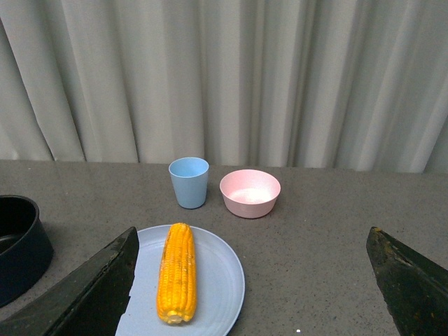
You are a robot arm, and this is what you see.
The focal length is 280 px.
If a gradient fades the image to black at its top edge, which of the light blue cup or the corn would be dimmed more?
Answer: The light blue cup
If the photo is trimmed a little at a time from the top, which of the corn or the light blue cup gets cut off first?
Answer: The light blue cup
